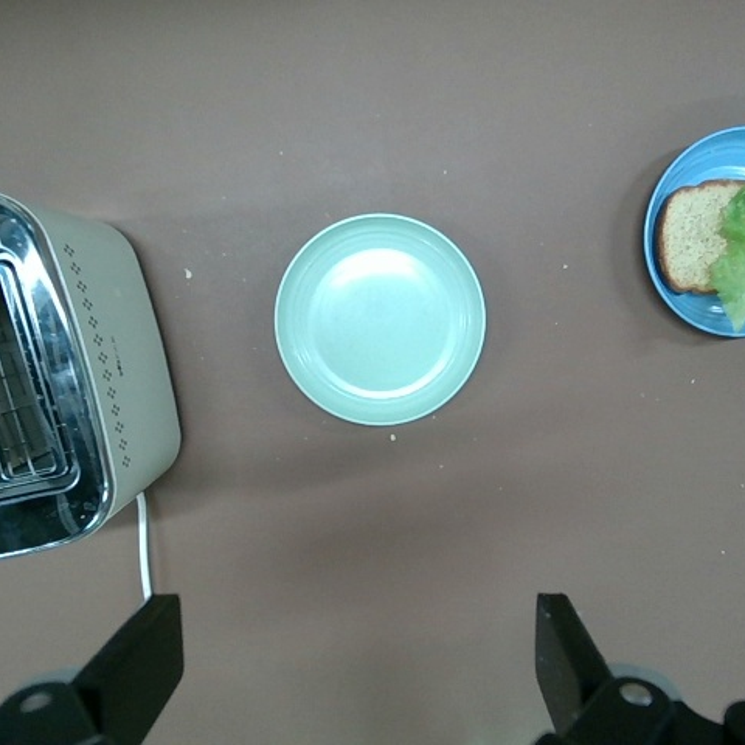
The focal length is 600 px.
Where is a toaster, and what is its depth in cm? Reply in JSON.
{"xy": [33, 295], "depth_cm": 39.4}
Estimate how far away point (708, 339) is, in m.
0.608
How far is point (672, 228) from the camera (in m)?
0.569
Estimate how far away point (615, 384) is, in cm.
61.0
